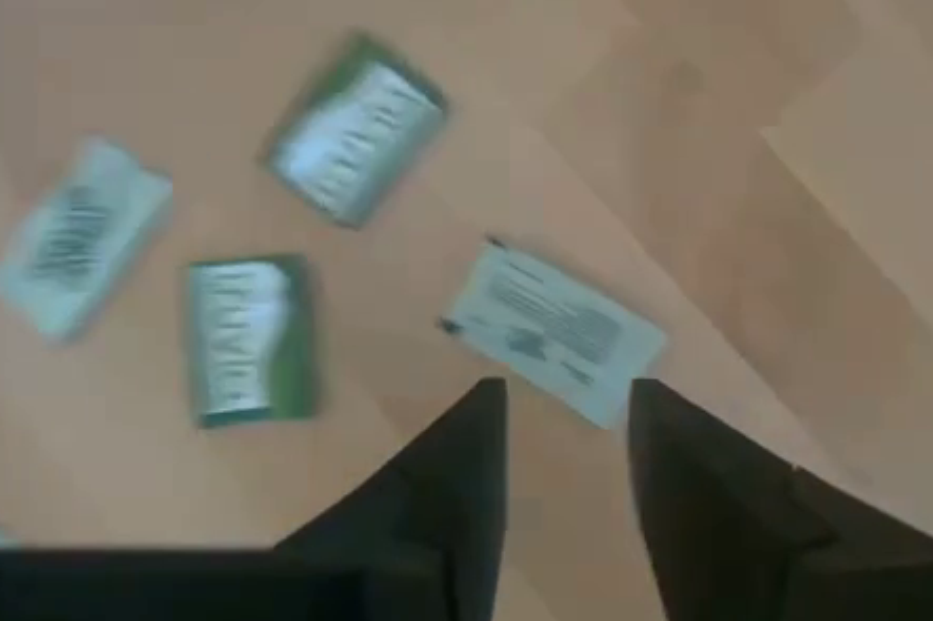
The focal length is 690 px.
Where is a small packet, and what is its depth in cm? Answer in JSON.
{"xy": [540, 323], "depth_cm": 20.8}
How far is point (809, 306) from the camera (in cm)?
20.1
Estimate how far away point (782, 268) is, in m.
0.202
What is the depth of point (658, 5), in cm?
20.9
